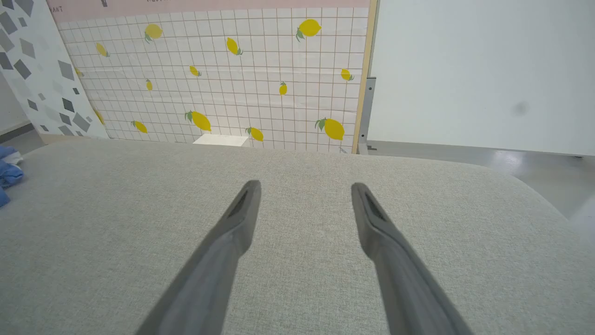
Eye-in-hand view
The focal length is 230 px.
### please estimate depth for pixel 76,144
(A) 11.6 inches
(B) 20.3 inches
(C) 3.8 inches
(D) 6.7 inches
B

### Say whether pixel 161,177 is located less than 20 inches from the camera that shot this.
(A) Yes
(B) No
A

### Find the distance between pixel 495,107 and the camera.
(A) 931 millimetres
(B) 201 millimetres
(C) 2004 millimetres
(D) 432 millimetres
A

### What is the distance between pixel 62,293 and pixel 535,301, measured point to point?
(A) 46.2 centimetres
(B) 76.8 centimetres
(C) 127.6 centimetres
A

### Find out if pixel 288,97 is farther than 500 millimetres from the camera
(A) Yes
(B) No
A

